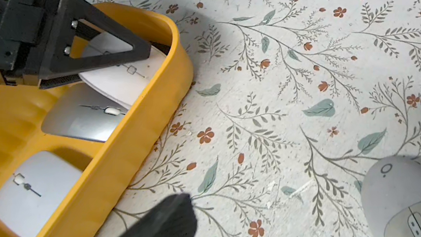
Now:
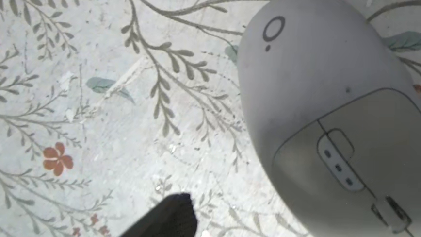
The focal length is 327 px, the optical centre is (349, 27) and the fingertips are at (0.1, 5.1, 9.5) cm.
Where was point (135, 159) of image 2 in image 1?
[297, 236]
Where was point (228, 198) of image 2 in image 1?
out of view
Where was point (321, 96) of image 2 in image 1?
[410, 197]
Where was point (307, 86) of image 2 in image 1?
[404, 192]
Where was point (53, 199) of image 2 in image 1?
out of view
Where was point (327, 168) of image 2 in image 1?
[411, 232]
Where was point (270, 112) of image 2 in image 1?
[384, 204]
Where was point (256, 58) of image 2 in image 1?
[377, 180]
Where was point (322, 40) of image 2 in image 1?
[411, 174]
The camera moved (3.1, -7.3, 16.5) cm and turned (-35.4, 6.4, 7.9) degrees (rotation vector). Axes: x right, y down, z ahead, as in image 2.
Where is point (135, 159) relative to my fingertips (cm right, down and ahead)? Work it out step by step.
Match in image 1: (297, 236)
Lens distortion: small
Without the rotation = (297, 236) rotated by (35.4, -6.4, -7.9) degrees = (282, 19)
Parallax in x = 282 - 135 = 147 px
Pixels from centre = 282 - 349 = -67 px
Depth = (focal length × move right - pixels from centre × move ahead) / parallax = (327 × 3.1 - (-67) × 16.5) / 147 = (1013.7 - (-1105.5)) / 147 = 2119.2 / 147 = 14.4 cm
Right of the camera ≈ -9.4 cm
Down from the camera ≈ 5.4 cm
From the fingertips = (right, down, depth) - fingertips = (-9.4, 5.4, 14.4) - (0.1, 5.1, 9.5) = (-9.5, 0.3, 4.9) cm
Would closing now pinch that exact spot? no
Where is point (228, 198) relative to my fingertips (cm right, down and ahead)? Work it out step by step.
Match in image 1: out of view, so can't triangulate
Estimated depth ≈ 14.7 cm
Right of the camera ≈ -5.4 cm
Down from the camera ≈ 7.2 cm
From the fingertips = (right, down, depth) - fingertips = (-5.4, 7.2, 14.7) - (0.1, 5.1, 9.5) = (-5.5, 2.1, 5.2) cm
Would closing now pinch that exact spot? no
